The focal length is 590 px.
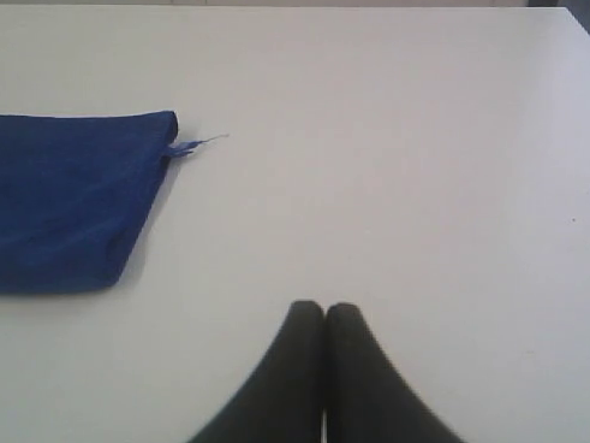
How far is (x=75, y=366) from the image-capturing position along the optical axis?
30.9 cm

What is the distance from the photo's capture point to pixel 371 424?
76 mm

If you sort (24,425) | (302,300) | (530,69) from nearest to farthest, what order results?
(24,425) → (302,300) → (530,69)

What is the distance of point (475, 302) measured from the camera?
0.329m

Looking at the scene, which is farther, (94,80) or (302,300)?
(94,80)

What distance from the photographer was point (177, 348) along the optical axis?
315 mm

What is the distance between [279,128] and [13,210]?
0.658ft

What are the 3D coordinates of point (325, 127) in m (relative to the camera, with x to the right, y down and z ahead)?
(0.024, -0.077, 0.479)

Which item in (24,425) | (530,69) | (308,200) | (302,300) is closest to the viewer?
(24,425)

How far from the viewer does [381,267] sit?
0.354m

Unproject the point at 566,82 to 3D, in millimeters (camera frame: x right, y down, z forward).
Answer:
(246, -126, 524)

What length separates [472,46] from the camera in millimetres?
593

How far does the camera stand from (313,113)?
0.496 meters

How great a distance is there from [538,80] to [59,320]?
44.2cm

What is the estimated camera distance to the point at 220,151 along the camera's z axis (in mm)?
456

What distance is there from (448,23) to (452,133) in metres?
0.234

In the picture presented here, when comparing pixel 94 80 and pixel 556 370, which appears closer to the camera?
pixel 556 370

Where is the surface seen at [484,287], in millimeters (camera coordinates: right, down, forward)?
(109, 38, 338)

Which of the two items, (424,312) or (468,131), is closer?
(424,312)

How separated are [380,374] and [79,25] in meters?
0.664

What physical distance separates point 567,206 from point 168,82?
0.357 m

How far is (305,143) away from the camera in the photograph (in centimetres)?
46.1

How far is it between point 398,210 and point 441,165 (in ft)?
0.210
